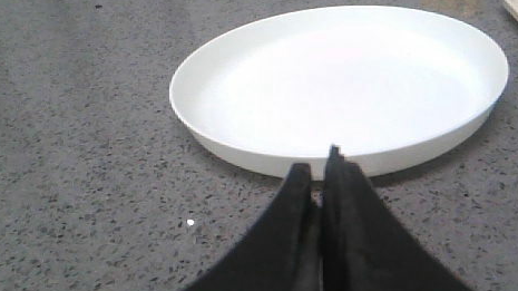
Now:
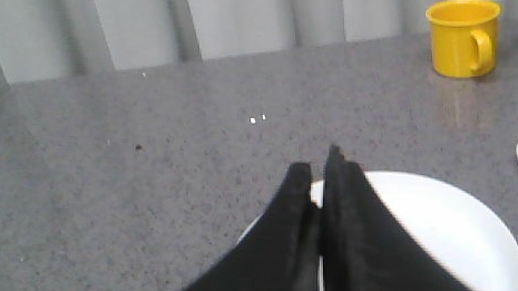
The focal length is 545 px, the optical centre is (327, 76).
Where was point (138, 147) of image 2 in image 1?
[98, 7]
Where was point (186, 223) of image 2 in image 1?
[143, 57]
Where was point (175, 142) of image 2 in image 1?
[138, 3]
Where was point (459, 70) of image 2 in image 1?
out of view
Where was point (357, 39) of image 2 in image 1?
out of view
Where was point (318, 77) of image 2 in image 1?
out of view
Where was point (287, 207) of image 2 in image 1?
on the gripper
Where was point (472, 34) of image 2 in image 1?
out of view
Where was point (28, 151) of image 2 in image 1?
out of view
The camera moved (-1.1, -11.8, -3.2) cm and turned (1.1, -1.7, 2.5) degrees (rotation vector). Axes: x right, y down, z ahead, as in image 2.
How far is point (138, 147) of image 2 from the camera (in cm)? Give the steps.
In image 1: (98, 7)
Lens distortion: small
Without the rotation = (98, 7) rotated by (-1.1, 1.7, -2.5) degrees = (115, 28)
Parallax in y = 28 − 147 = -119 px
Pixels from centre = 28 − 76 = -48 px
Depth = (focal length × move down − pixels from centre × move ahead) ÷ parallax = (545 × (-11.8) − (-48) × (-3.2)) ÷ (-119) = (-6431 − 153.6) ÷ (-119) = -6584.6 ÷ (-119) = 55.3 cm
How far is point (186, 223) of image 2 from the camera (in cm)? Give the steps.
In image 1: (143, 57)
Lens distortion: small
Without the rotation = (143, 57) rotated by (-1.1, 1.7, -2.5) degrees = (160, 75)
Parallax in y = 75 − 223 = -148 px
Pixels from centre = 75 − 76 = -1 px
Depth = (focal length × move down − pixels from centre × move ahead) ÷ parallax = (545 × (-11.8) − (-1) × (-3.2)) ÷ (-148) = (-6431 − 3.2) ÷ (-148) = -6434.2 ÷ (-148) = 43.5 cm
